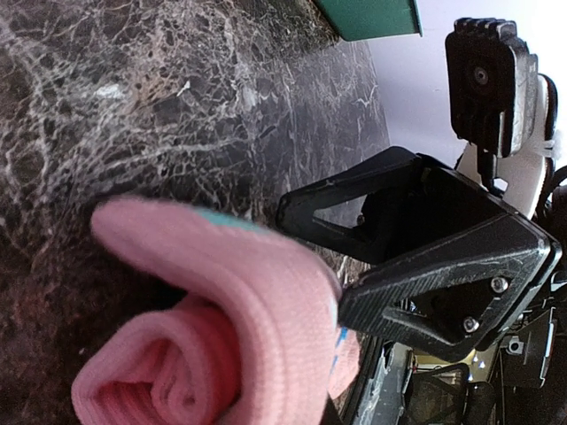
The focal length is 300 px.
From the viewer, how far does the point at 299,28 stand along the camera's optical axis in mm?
184

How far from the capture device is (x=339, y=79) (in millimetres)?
255

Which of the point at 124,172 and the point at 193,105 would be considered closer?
the point at 124,172

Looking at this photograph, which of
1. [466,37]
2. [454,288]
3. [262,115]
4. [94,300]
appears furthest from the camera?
[262,115]

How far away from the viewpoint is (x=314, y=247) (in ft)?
0.574

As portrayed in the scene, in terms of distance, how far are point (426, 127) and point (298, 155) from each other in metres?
0.474

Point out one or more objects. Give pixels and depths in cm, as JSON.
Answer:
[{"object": "coil", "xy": [203, 336], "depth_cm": 5.4}]

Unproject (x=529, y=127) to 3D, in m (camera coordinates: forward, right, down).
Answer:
(0.090, 0.102, -0.035)

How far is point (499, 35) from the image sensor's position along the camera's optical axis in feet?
0.238

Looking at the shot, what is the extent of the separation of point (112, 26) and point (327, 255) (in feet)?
0.560

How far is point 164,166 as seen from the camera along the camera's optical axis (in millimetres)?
85

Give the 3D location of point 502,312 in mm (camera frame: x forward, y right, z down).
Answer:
(98, 95, 41)

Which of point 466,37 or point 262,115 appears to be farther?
point 262,115

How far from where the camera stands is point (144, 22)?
0.076 metres

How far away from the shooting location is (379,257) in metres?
0.155

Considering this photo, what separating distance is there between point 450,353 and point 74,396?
132 mm

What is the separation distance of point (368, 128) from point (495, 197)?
247mm

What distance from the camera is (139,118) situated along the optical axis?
77 millimetres
